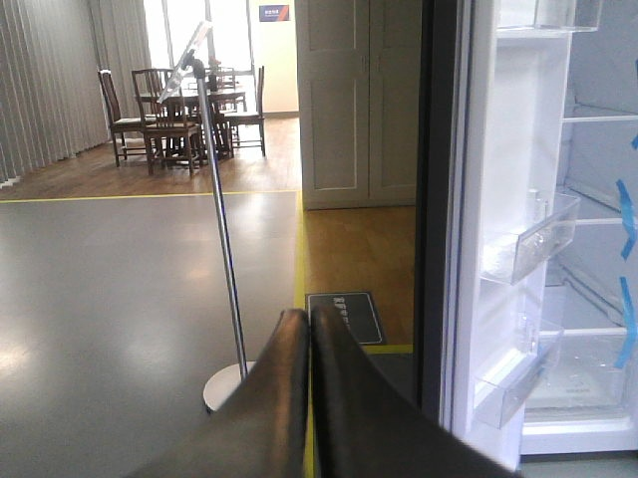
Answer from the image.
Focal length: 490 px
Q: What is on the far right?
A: It is an open refrigerator with empty shelves.
Q: What is the depth value of the white panelled double door near x=349, y=100 (meters)?
A: Depth: 3.44 m.
Q: The point at x=335, y=115 and the point at x=619, y=270: distance (meters)?
A: Somewhere around 2.42 m.
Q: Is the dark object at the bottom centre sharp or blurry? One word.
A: Blurry
Q: I'd like to know the distance between the white panelled double door near x=349, y=100 and the point at x=109, y=337. [meters]
A: About 2.21 m.
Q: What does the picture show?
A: An indoor space with an open, empty refrigerator on the right, a sign stand on a grey floor, and a wooden table with chairs in the background.
